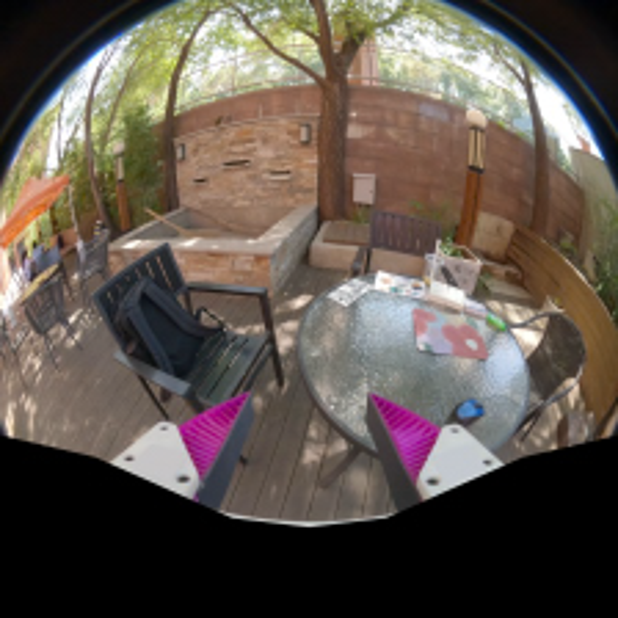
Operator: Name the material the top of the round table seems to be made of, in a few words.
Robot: Textured clear glass
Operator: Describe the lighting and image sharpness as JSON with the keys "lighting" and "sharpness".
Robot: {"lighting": "dappled daylight", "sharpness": "slightly blurry, low resolution"}
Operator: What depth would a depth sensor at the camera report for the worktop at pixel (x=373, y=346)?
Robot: about 0.64 meters
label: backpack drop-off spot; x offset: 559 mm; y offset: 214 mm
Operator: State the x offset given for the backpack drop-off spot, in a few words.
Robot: 559 mm
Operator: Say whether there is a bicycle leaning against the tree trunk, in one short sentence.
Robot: No, there is no bicycle leaning against the tree trunk.
